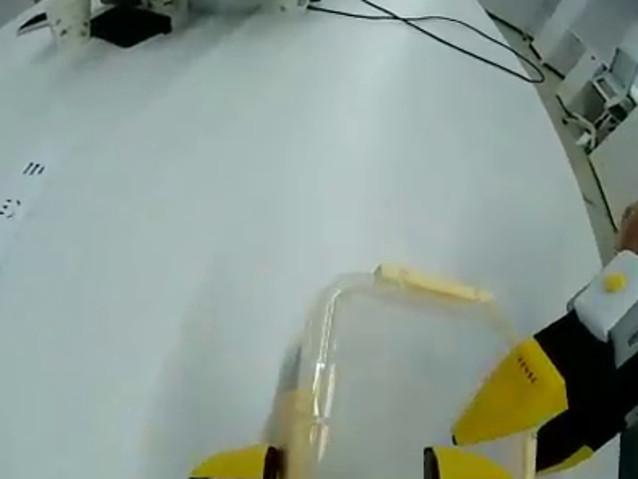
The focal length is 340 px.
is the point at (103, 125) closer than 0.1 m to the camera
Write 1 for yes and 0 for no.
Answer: 0
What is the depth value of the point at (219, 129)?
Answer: 0.281 m
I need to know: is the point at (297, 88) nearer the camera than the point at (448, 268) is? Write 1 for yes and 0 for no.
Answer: 0
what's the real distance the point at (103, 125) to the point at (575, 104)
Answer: 3.852 m
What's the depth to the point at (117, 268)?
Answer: 0.198 m
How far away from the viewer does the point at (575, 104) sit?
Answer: 2.595 m
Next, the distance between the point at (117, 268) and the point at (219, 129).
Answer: 0.146 m
